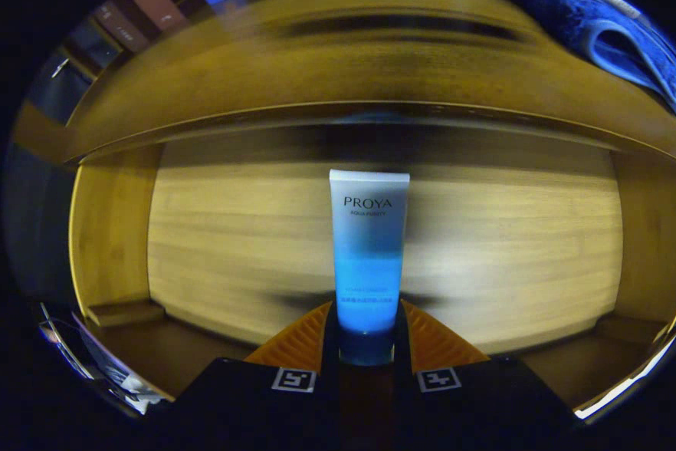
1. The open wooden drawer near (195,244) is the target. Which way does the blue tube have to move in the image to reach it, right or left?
Left
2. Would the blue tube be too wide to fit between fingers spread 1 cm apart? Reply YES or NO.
YES
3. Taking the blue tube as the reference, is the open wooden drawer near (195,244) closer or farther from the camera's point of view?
Farther
